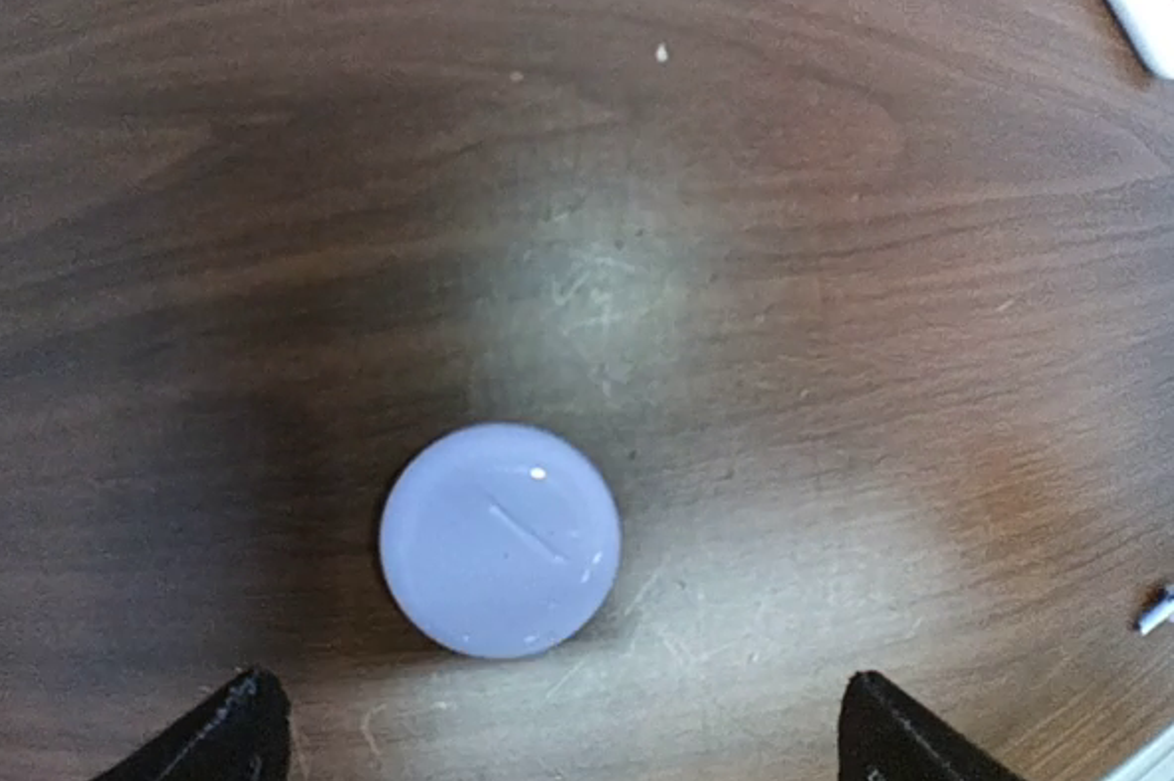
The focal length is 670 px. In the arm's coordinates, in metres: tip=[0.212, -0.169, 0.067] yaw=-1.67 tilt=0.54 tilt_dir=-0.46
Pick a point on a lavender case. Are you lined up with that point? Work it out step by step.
Lavender case: at (502, 542)
Spot straight below the gripper: (527, 646)
Error right in the image ~ -0.005 m
Error up in the image ~ 0.022 m
Image right, in the arm's axes = (cos(yaw), sin(yaw)) = (cos(-1.67), sin(-1.67)) = (-0.099, -0.995)
Image up, in the arm's axes = (-sin(yaw), cos(yaw)) = (0.995, -0.099)
Move = error right * image right + error up * image up = -0.005 * (-0.099, -0.995) + 0.022 * (0.995, -0.099) = (0.022, 0.003) m
New position = tip + move = (0.212, -0.169) + (0.022, 0.003) = (0.234, -0.166) m
Distance to move = sqrt(0.022**2 + 0.003**2) = 0.022 m
Lined up (within 0.02 m)? 0.022 >= 0.02, so no
